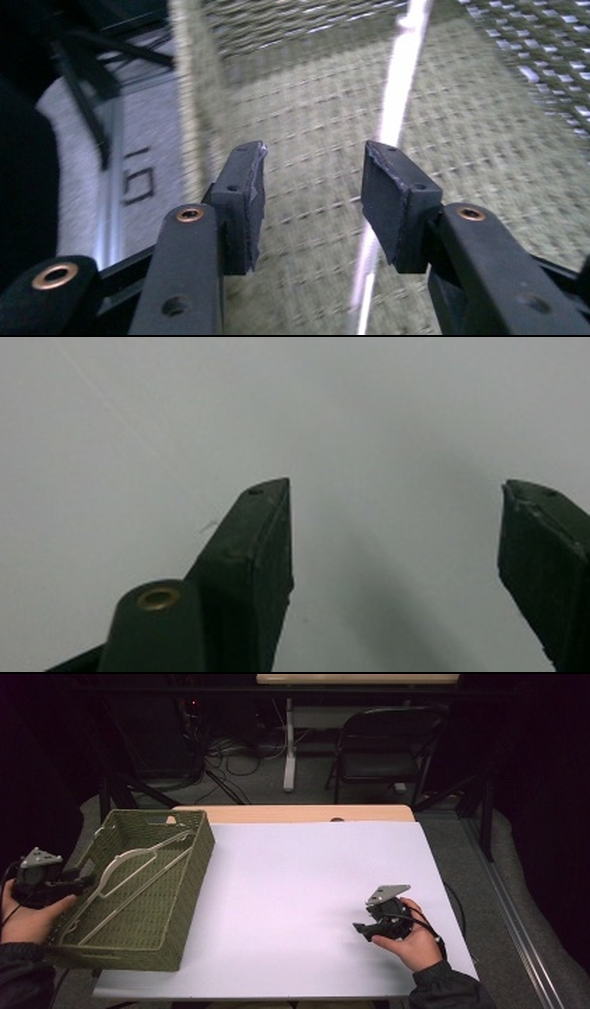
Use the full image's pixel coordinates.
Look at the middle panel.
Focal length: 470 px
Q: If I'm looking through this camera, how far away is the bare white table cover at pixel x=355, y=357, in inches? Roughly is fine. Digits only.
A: 7
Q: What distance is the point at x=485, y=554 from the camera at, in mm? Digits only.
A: 142
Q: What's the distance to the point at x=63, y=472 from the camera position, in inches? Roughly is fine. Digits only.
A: 6
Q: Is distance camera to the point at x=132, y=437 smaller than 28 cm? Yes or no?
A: yes
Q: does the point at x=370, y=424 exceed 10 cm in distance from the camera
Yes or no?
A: yes
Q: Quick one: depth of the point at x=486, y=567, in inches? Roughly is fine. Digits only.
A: 6
